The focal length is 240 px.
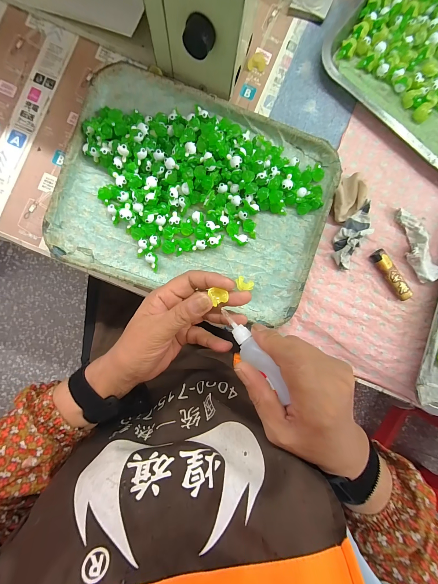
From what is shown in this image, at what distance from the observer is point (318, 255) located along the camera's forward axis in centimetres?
34.7

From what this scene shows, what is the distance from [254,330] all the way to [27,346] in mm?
1212

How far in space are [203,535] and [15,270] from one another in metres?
1.249

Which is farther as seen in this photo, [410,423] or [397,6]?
[410,423]

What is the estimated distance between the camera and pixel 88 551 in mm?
155

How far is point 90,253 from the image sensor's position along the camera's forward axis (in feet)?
1.050

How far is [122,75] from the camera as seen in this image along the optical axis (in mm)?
309

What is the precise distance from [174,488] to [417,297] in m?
0.394

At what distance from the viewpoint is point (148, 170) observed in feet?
0.988

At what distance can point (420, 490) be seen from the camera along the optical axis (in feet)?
0.793

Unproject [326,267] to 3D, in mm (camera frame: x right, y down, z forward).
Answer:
(155, -35, 347)

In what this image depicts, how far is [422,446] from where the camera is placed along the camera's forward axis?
3.531 feet

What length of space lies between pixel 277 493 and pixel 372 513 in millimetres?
120

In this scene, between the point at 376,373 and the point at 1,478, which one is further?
the point at 376,373

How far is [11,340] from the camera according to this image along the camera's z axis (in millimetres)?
1042

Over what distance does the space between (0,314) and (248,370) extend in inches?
50.26

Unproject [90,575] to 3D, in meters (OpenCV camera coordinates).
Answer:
(-0.079, 0.174, 0.148)

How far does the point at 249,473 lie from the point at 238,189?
0.312 metres

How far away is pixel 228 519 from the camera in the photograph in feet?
0.589

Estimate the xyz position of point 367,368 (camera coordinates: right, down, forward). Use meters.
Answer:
(0.219, 0.113, 0.355)

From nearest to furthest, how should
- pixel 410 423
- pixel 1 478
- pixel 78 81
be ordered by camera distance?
pixel 1 478 → pixel 78 81 → pixel 410 423

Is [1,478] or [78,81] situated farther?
[78,81]

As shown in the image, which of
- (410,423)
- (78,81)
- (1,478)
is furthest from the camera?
(410,423)
